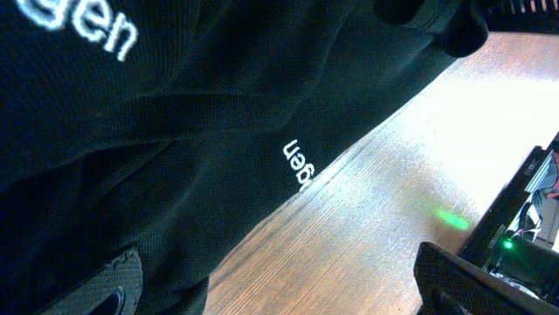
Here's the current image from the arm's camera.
> how much deeper in the frame is point [324, 131] than point [63, 199]
In inches, please. Answer in JSON.
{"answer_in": 2.5}
> Point [377, 215] is how far from the camera in inches? Answer in JSON.
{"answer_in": 9.0}
> Say the depth of point [303, 263]. In inches, please. Answer in JSON.
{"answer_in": 7.4}
